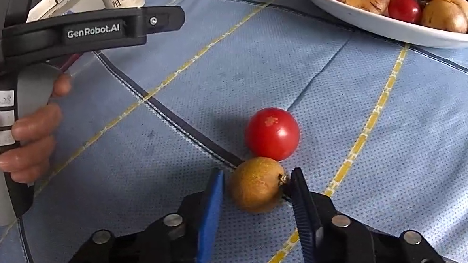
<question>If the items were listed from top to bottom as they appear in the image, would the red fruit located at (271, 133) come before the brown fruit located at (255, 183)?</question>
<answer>Yes</answer>
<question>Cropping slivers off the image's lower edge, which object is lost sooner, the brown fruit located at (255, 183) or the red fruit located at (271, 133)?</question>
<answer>The brown fruit</answer>
